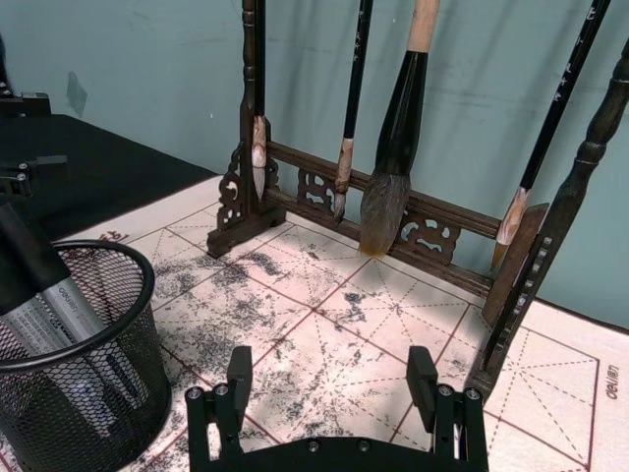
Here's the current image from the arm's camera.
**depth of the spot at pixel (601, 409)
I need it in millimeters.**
Depth: 262 millimeters.

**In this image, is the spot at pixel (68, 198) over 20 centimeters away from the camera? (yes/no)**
Yes

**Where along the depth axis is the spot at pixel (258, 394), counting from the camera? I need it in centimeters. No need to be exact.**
Estimated at 25 centimeters.

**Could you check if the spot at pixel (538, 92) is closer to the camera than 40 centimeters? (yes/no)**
Yes

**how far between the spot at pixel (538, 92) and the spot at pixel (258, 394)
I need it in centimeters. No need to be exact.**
approx 32 centimeters

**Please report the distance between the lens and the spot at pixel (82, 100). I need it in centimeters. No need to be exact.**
About 67 centimeters from the camera.

